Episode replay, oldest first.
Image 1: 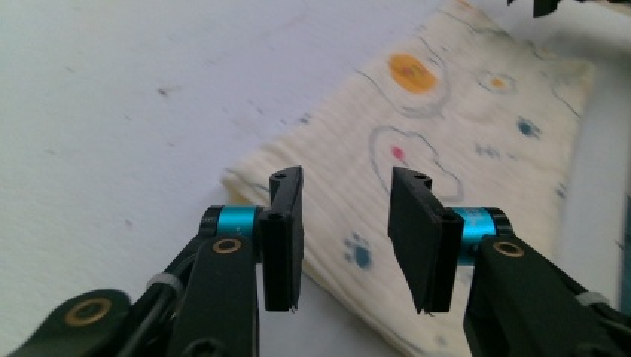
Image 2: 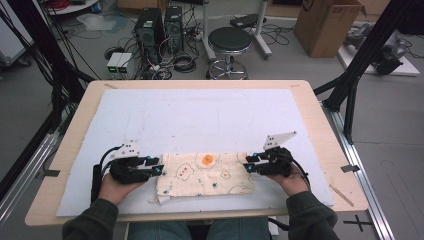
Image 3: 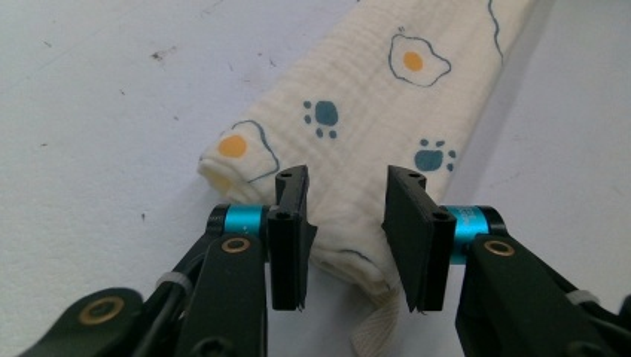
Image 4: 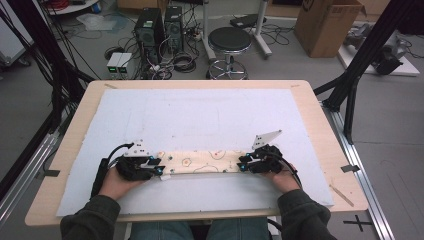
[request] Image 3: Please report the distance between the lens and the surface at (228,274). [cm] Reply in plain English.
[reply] 6.1 cm, roughly.
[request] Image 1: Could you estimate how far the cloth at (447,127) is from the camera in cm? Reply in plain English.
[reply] The camera is 21.5 cm from the cloth at (447,127).
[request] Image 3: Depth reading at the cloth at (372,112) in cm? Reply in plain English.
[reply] Depth: 13.2 cm.
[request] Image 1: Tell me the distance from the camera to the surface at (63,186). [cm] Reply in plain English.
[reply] It's 14.6 cm away.
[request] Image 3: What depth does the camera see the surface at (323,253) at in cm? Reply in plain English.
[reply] About 9.5 cm.
